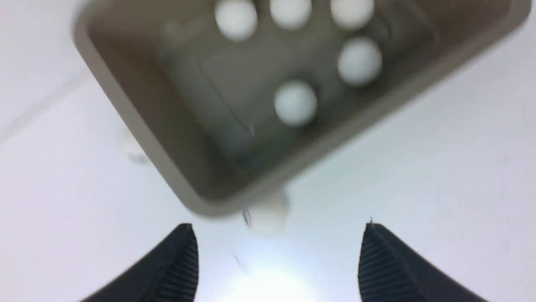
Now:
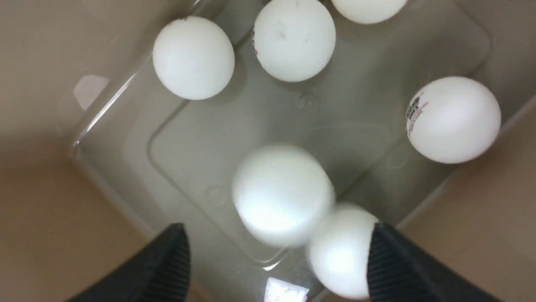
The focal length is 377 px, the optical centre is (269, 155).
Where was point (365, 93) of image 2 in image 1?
[331, 44]
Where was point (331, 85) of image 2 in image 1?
[313, 38]
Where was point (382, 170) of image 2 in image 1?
[333, 87]
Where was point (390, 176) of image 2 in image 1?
[336, 90]
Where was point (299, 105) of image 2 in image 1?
[295, 46]
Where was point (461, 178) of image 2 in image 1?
[373, 96]
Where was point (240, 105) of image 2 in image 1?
[263, 41]
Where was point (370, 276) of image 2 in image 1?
on the gripper
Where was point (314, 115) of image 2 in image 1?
[302, 52]
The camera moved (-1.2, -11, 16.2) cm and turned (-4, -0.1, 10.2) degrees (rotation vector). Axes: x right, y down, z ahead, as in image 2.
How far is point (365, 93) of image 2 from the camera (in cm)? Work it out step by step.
Match in image 1: (331, 44)
Lens distortion: small
Without the rotation = (331, 44) rotated by (4, 0.1, -10.2) degrees = (310, 5)
Shift in y = 5 - 93 = -88 px
Pixels from centre = 5 - 155 = -150 px
Depth = (focal length * move down - pixels from centre * move ahead) / shift = (377 * (-11) - (-150) * 16.2) / (-88) = (-4147 - (-2430)) / (-88) = -1717 / (-88) = 19.5 cm
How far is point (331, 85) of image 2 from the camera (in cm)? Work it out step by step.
Match in image 1: (313, 38)
Lens distortion: small
Without the rotation = (313, 38) rotated by (4, 0.1, -10.2) degrees = (290, 2)
Shift in y = 2 - 85 = -83 px
Pixels from centre = 2 - 155 = -153 px
Depth = (focal length * move down - pixels from centre * move ahead) / shift = (377 * (-11) - (-153) * 16.2) / (-83) = (-4147 - (-2478.6)) / (-83) = -1668.4 / (-83) = 20.1 cm
